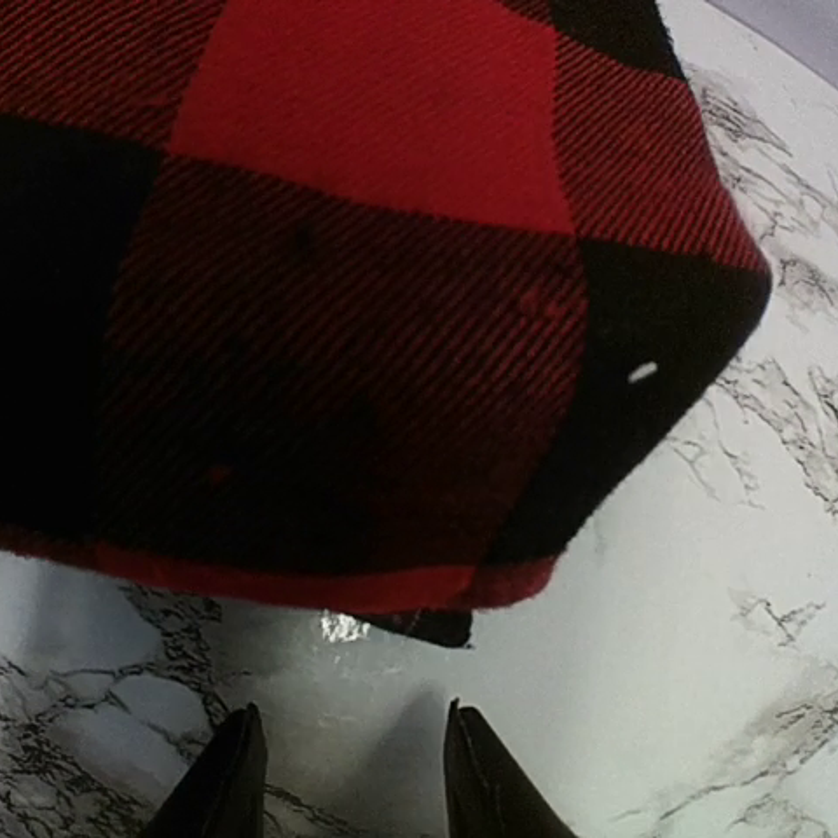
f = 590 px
- What left-right and up-down translation of the end effector aligns it with the red-and-black buffalo-check flannel shirt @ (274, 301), leaving depth alone?
A. left: 7 millimeters, then up: 77 millimeters
B. left: 7 millimeters, then down: 77 millimeters
- A
